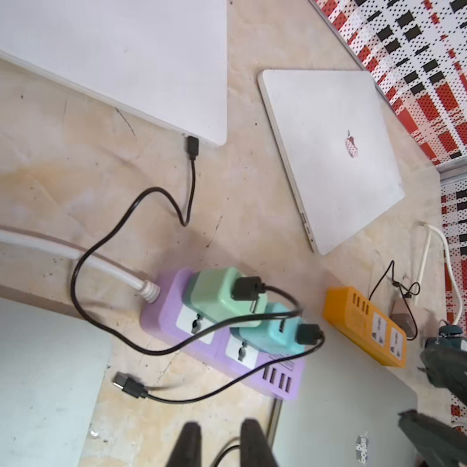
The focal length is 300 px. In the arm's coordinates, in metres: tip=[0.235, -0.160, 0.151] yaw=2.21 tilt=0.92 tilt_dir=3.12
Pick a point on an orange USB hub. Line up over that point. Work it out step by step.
Orange USB hub: at (350, 312)
Where the gripper would land: (92, 385)
Error right in the picture ≈ 0.281 m
Error up in the picture ≈ 0.051 m
Picture right, in the arm's axes = (cos(yaw), sin(yaw)) = (cos(2.21), sin(2.21)) = (-0.597, 0.803)
Picture up, in the arm's axes = (-sin(yaw), cos(yaw)) = (-0.803, -0.597)
Move = error right × picture right + error up × picture up = 0.281 × (-0.597, 0.803) + 0.051 × (-0.803, -0.597) = (-0.209, 0.195) m
New position = tip + move = (0.235, -0.160) + (-0.209, 0.195) = (0.026, 0.035) m
Length of the move = √((-0.209)² + 0.195²) = 0.286 m
Lined up before the move (within 0.02 m)? 0.286 ≥ 0.02, so no
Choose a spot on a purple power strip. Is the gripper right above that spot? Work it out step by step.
Purple power strip: at (168, 320)
Where the gripper would land: (92, 385)
Error right in the picture ≈ 0.042 m
Error up in the picture ≈ 0.038 m
Picture right, in the arm's axes = (cos(yaw), sin(yaw)) = (cos(2.21), sin(2.21)) = (-0.597, 0.803)
Picture up, in the arm's axes = (-sin(yaw), cos(yaw)) = (-0.803, -0.597)
Move = error right × picture right + error up × picture up = 0.042 × (-0.597, 0.803) + 0.038 × (-0.803, -0.597) = (-0.056, 0.011) m
New position = tip + move = (0.235, -0.160) + (-0.056, 0.011) = (0.179, -0.149) m
Length of the move = √((-0.056)² + 0.011²) = 0.057 m
Lined up (within 0.02 m)? 0.057 ≥ 0.02, so no
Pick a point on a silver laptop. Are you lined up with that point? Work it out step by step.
Silver laptop: at (344, 453)
Where the gripper would land: (92, 385)
Error right in the picture ≈ 0.278 m
Error up in the picture ≈ -0.094 m
Picture right, in the arm's axes = (cos(yaw), sin(yaw)) = (cos(2.21), sin(2.21)) = (-0.597, 0.803)
Picture up, in the arm's axes = (-sin(yaw), cos(yaw)) = (-0.803, -0.597)
Move = error right × picture right + error up × picture up = 0.278 × (-0.597, 0.803) + (-0.094) × (-0.803, -0.597) = (-0.090, 0.279) m
New position = tip + move = (0.235, -0.160) + (-0.090, 0.279) = (0.145, 0.119) m
Length of the move = √((-0.090)² + 0.279²) = 0.293 m
Lined up (within 0.02 m)? 0.293 ≥ 0.02, so no
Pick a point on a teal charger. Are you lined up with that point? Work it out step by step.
Teal charger: at (269, 337)
Where the gripper would land: (92, 385)
Error right in the picture ≈ 0.098 m
Error up in the picture ≈ 0.027 m
Picture right, in the arm's axes = (cos(yaw), sin(yaw)) = (cos(2.21), sin(2.21)) = (-0.597, 0.803)
Picture up, in the arm's axes = (-sin(yaw), cos(yaw)) = (-0.803, -0.597)
Move = error right × picture right + error up × picture up = 0.098 × (-0.597, 0.803) + 0.027 × (-0.803, -0.597) = (-0.080, 0.063) m
New position = tip + move = (0.235, -0.160) + (-0.080, 0.063) = (0.155, -0.097) m
Length of the move = √((-0.080)² + 0.063²) = 0.102 m
Lined up (within 0.02 m)? 0.102 ≥ 0.02, so no
